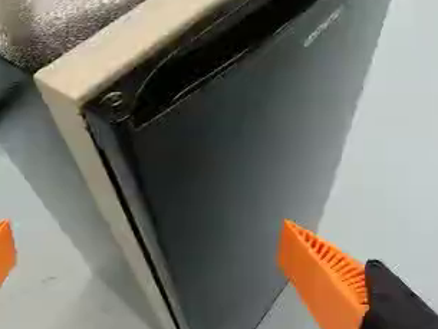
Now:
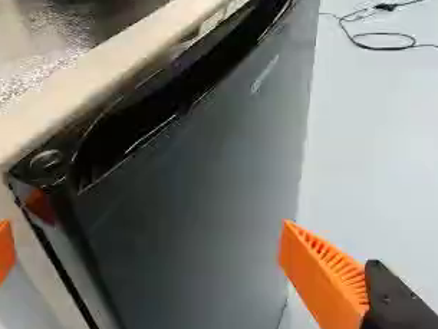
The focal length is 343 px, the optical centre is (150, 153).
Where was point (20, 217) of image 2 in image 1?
[89, 142]
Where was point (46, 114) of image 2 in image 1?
[116, 55]
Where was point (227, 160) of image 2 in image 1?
[273, 107]
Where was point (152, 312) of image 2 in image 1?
[187, 228]
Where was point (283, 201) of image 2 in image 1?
[327, 150]
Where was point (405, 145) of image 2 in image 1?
out of view
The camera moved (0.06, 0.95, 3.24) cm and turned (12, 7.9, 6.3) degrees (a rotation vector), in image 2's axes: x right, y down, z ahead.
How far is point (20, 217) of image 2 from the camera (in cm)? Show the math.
In image 1: (89, 142)
Lens distortion: small
With the camera's turn undone = (89, 142) rotated by (-12, -7.9, -6.3) degrees = (40, 225)
Disparity in x = 40 - 20 = 20 px
Pixels from centre = 40 - 150 = -110 px
Depth = (focal length * move right - pixels from centre * move ahead) / disparity = (343 * 0.06 - (-110) * 3.24) / 20 = (20.58 - (-356.4)) / 20 = 376.98 / 20 = 18.8 cm
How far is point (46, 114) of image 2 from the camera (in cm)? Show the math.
In image 1: (116, 55)
Lens distortion: small
With the camera's turn undone = (116, 55) rotated by (-12, -7.9, -6.3) degrees = (63, 135)
Disparity in y = 135 - 114 = 21 px
Pixels from centre = 135 - 153 = -18 px
Depth = (focal length * move down - pixels from centre * move ahead) / disparity = (343 * 0.95 - (-18) * 3.24) / 21 = (325.85 - (-58.32)) / 21 = 384.17 / 21 = 18.3 cm
